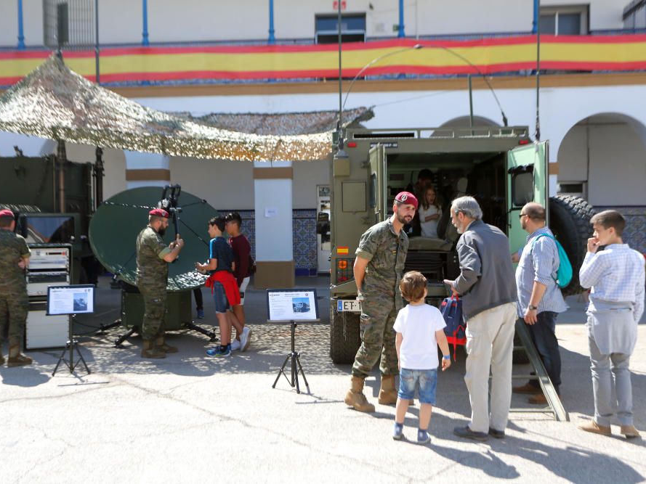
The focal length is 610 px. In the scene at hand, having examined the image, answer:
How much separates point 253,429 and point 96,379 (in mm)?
2491

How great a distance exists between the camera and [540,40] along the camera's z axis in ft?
46.6

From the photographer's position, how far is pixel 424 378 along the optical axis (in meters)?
4.67

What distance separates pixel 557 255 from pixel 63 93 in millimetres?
7609

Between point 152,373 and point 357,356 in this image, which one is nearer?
point 357,356

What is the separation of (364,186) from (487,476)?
3806 millimetres

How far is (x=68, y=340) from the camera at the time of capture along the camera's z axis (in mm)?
8126

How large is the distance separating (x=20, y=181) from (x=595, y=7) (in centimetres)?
1561

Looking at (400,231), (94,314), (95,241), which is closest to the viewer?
(400,231)

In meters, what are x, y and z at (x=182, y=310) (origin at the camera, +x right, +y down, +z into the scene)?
(-2.01, 0.98, 8.77)

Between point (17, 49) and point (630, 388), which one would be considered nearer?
point (630, 388)

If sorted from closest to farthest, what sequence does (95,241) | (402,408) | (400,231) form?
1. (402,408)
2. (400,231)
3. (95,241)

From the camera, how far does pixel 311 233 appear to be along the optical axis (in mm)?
17044

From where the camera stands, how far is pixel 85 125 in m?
8.72

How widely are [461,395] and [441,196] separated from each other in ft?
11.3

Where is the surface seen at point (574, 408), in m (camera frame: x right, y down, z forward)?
(2.31, 1.54, 5.69)

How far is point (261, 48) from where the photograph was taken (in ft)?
47.9

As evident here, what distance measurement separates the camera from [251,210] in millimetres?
17231

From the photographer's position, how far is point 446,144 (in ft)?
23.1

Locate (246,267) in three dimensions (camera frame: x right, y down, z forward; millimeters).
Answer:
(-1006, 335, 8077)

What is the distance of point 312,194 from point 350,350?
10.3 meters

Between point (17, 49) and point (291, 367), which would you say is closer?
point (291, 367)

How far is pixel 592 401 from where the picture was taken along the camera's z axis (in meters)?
5.92
